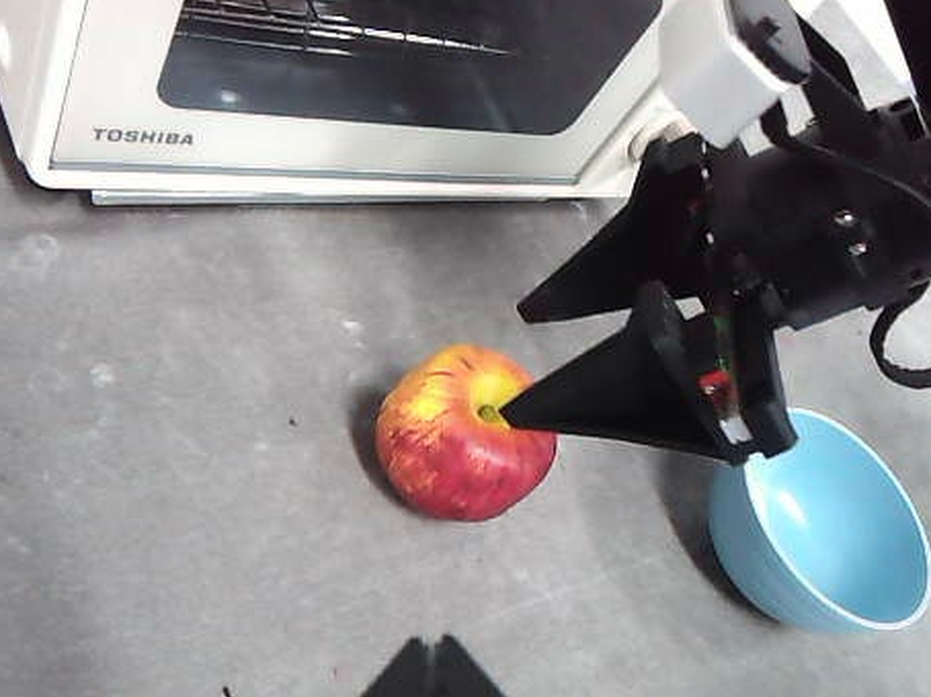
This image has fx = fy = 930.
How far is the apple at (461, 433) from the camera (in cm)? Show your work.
Actual size ≈ 7.2 cm
Edges: (425, 361), (501, 513)
Size in pixels = √((501 - 425)² + (513 - 361)²) = 170 px
Depth = focal length · actual size / size in pixels = 930 · 7.2 / 170 = 39.4 cm
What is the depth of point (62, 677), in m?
0.312
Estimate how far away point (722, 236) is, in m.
0.332
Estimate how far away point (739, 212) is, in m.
0.326
